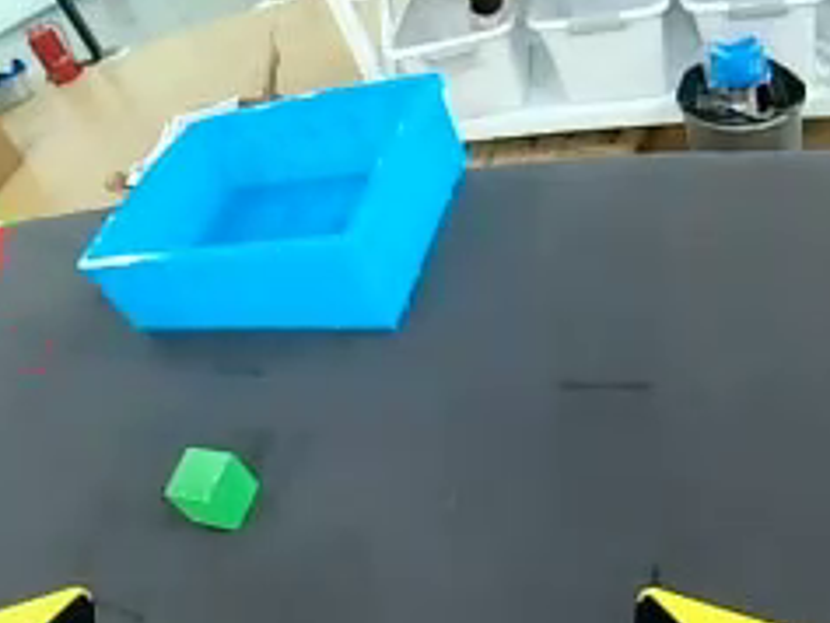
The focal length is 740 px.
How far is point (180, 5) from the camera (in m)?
3.59
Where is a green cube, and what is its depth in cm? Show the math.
Pixel: (218, 484)
Edges: (166, 490), (257, 490)
Apparent size = 257 - 166 = 91 px
Real size ≈ 4.6 cm
Depth = focal length × real size / apparent size = 740 × 4.6 / 91 = 37.4 cm
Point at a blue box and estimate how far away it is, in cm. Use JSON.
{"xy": [267, 278], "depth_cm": 41.6}
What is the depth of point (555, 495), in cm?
31.1
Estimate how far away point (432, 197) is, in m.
0.45
